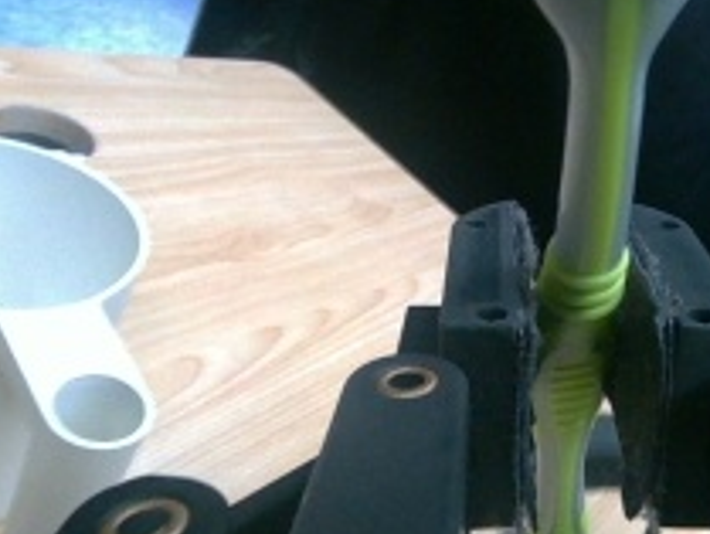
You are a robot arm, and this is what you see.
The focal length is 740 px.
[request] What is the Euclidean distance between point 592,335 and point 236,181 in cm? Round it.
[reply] 40 centimeters
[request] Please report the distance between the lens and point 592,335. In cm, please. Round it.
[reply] 9 centimeters
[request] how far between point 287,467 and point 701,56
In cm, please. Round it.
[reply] 104 centimeters
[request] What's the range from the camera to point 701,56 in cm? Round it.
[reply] 108 centimeters
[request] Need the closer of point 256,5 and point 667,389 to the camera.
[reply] point 667,389
